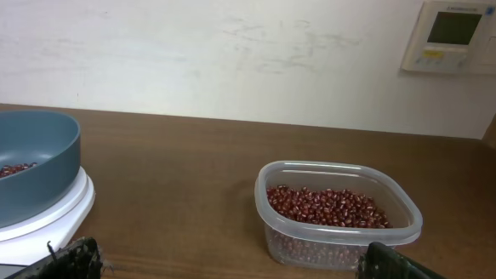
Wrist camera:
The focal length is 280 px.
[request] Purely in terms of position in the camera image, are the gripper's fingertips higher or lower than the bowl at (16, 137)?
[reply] Lower.
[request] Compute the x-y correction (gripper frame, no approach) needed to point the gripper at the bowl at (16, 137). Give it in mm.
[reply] 280 mm left; 56 mm down.
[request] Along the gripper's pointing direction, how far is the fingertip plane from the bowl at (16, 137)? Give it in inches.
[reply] Roughly 9.9 in.
